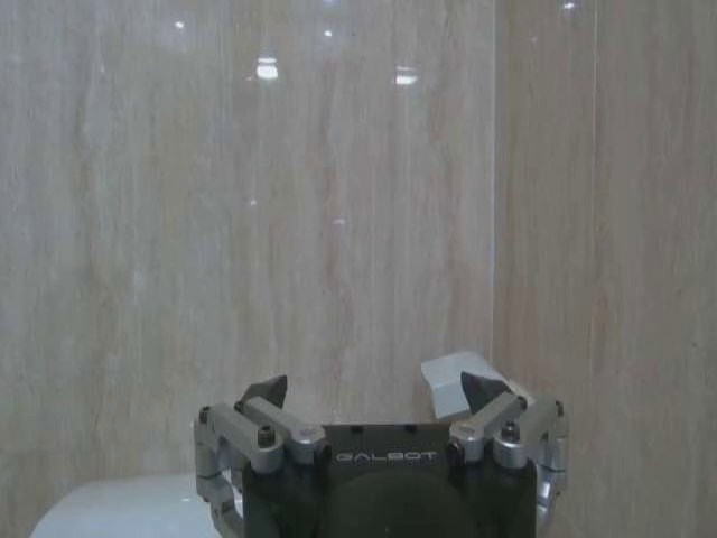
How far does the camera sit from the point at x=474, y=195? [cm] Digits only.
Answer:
65.0
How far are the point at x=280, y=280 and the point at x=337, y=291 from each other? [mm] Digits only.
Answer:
99
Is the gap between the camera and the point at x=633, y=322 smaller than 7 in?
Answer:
no
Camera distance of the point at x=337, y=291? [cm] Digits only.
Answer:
63.1
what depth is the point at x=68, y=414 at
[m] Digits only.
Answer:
0.600
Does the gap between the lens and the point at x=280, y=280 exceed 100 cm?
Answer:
no
